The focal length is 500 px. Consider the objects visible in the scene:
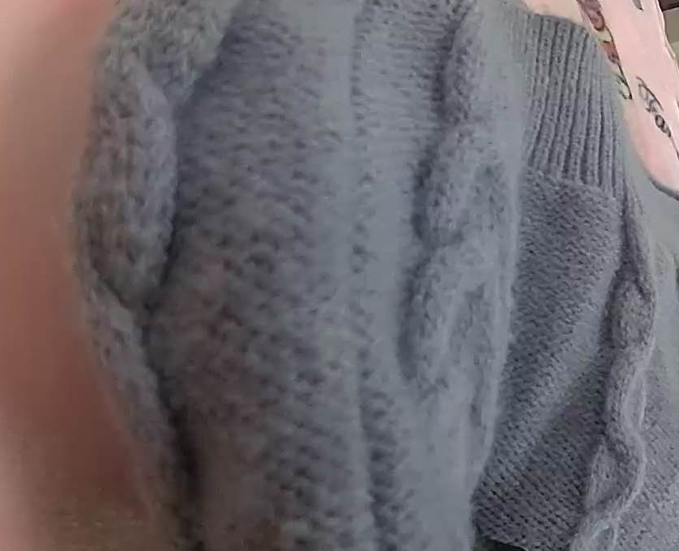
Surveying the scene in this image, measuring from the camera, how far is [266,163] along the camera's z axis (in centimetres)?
6.7

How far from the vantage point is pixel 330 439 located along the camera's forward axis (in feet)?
0.198

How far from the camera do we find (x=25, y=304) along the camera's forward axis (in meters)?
0.074

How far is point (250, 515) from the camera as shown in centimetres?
5.8

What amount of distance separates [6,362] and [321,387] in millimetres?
55

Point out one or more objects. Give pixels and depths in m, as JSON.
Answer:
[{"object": "sweater", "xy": [314, 252], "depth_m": 0.066}]

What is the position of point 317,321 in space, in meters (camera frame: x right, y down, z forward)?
(-0.003, 0.006, 0.064)

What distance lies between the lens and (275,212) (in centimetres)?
6.6

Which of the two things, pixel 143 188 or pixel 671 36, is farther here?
pixel 671 36

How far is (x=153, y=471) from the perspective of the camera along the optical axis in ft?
0.207

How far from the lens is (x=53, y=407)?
2.92 inches

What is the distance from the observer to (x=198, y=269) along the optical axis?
2.53 inches

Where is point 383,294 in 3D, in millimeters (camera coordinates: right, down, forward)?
(6, 3, 73)

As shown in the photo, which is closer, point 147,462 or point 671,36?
point 147,462

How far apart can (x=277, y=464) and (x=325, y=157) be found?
0.042 metres

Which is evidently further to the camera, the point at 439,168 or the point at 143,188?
the point at 439,168

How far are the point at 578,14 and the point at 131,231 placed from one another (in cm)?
39.2

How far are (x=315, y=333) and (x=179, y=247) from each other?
2.2cm
